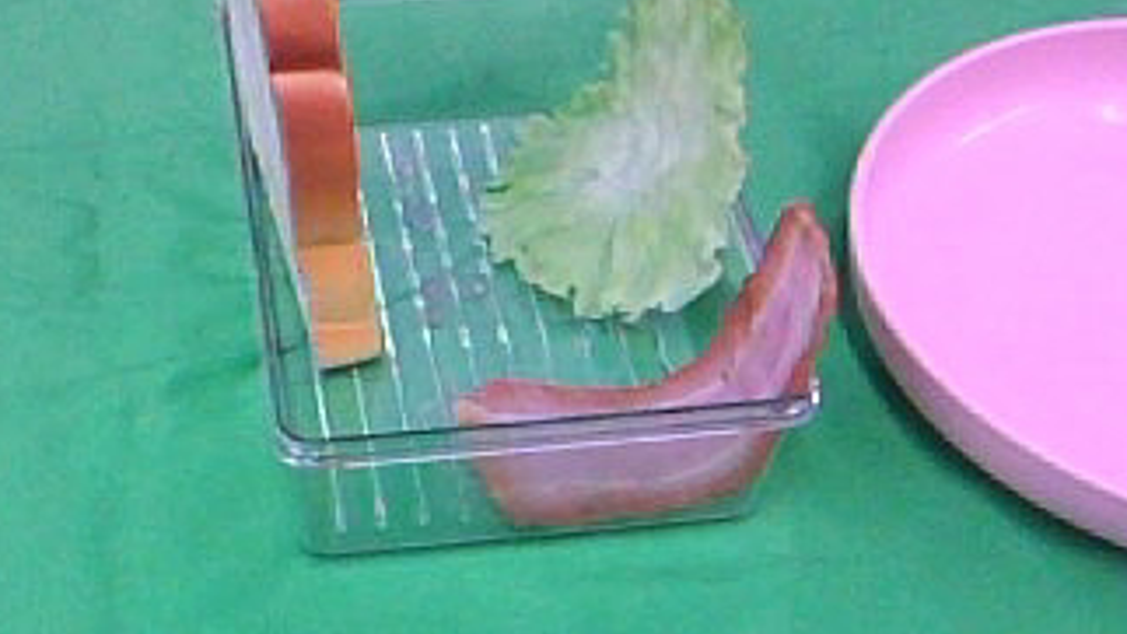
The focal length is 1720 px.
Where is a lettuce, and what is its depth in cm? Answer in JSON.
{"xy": [614, 194], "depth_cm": 51.6}
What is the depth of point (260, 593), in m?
0.439
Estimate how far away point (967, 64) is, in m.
0.522
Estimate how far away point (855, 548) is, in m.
0.450
